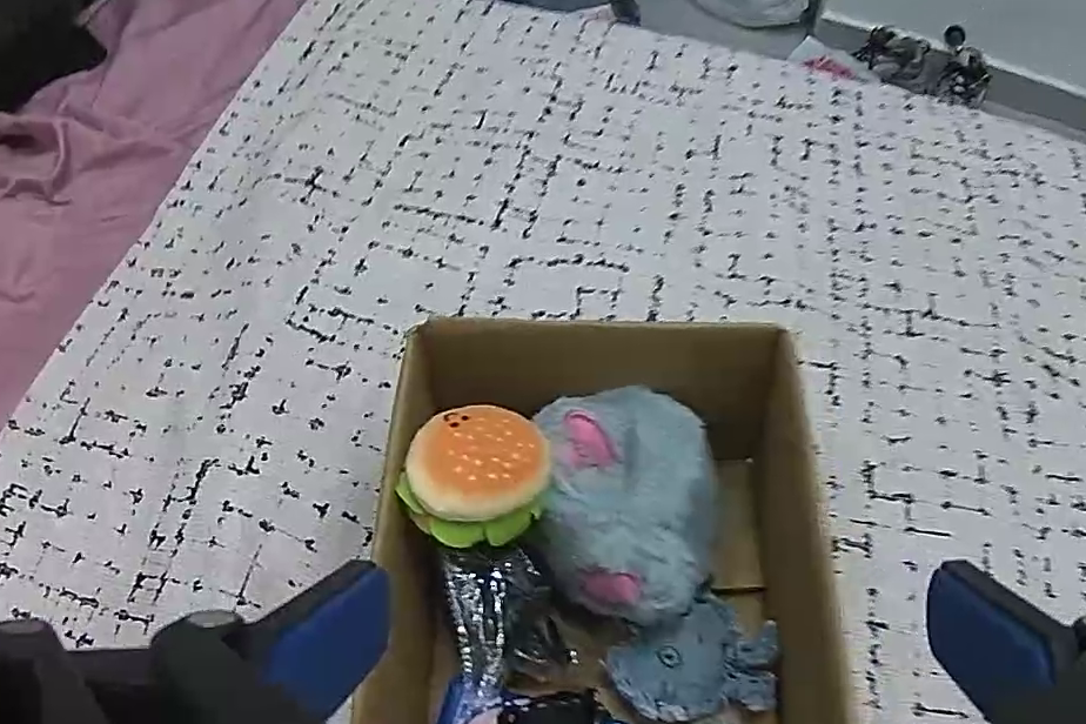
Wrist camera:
- Width across the plush hamburger, please. [meters] Format: JSON
- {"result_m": 0.05}
- How far from the cardboard box at (804, 473) is the small blue plush octopus at (694, 664)? [meters] Format: JSON
- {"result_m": 0.09}
- Tell me the distance between the camera and the plush hamburger. [meters] Format: JSON
- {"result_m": 0.30}
